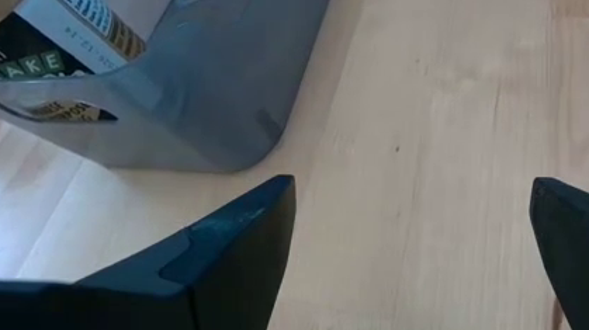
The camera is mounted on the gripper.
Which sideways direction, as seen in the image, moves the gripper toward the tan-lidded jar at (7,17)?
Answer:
left
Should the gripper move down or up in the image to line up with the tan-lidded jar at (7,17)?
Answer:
up
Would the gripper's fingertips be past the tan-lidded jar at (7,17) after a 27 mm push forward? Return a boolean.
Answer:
False
